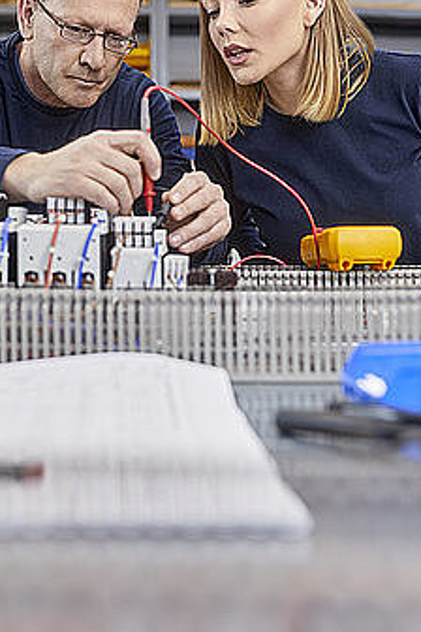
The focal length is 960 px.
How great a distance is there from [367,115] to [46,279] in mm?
1048

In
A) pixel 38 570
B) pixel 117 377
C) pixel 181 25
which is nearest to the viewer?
pixel 38 570

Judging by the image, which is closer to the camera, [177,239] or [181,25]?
[177,239]

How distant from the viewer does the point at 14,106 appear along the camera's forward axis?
1.89m

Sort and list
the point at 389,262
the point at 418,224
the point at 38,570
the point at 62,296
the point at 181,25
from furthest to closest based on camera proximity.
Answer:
1. the point at 181,25
2. the point at 418,224
3. the point at 389,262
4. the point at 62,296
5. the point at 38,570

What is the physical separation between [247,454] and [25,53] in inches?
62.3

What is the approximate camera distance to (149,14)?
167 inches

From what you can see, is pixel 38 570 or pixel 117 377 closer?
pixel 38 570

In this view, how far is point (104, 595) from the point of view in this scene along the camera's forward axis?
418 millimetres

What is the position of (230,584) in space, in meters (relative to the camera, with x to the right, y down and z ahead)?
(0.01, 0.12, 0.43)

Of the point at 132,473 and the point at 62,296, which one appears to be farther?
the point at 62,296

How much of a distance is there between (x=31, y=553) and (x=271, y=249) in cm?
141

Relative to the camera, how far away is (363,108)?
1.89 meters

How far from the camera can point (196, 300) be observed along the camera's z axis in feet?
2.92

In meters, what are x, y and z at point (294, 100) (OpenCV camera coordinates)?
(0.17, -0.43, 1.90)

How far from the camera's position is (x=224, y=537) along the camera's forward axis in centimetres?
48

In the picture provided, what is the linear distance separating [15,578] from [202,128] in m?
1.58

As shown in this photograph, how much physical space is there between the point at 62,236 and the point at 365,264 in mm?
456

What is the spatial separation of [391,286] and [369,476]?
573 mm

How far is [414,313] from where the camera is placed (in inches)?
36.4

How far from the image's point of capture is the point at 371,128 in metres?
1.90

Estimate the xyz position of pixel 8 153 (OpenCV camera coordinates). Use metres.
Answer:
(-0.29, -0.23, 1.34)

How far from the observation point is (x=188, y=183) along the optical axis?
1367 millimetres
